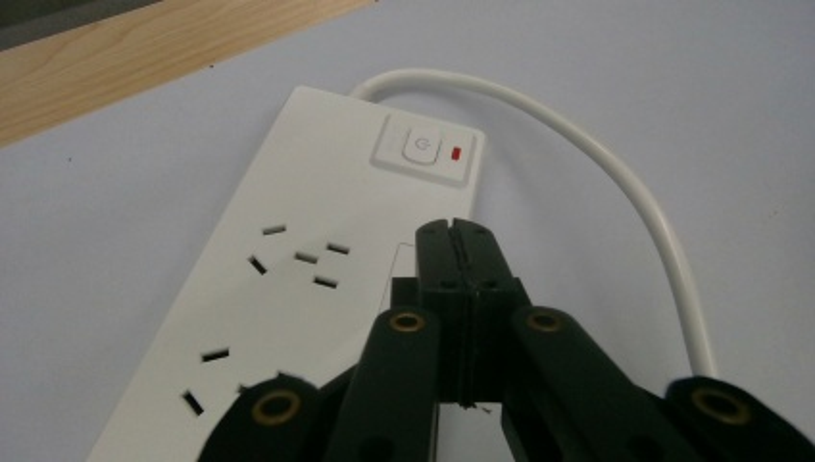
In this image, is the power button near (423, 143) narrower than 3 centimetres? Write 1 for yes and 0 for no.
1
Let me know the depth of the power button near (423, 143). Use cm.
16.5 centimetres from the camera.
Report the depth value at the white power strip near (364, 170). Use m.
Roughly 0.159 metres from the viewpoint.
